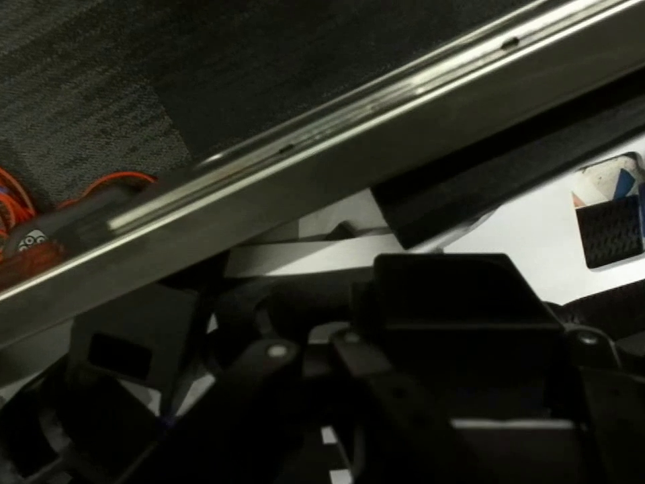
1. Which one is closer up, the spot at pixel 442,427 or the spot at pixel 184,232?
The spot at pixel 442,427 is in front.
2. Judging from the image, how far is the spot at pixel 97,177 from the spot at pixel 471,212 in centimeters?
Estimated: 94.2 centimetres.
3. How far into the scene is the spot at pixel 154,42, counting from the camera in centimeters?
Roughly 87.1 centimetres from the viewpoint.
